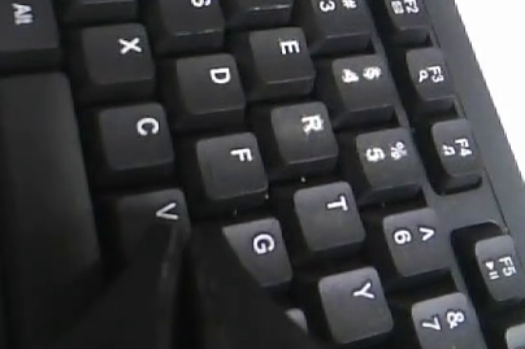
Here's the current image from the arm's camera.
Aim at the keyboard @ (203, 88) image vertical direction ... Up
gripper advance to level with the keyboard @ (203, 88) ... 35 millimetres
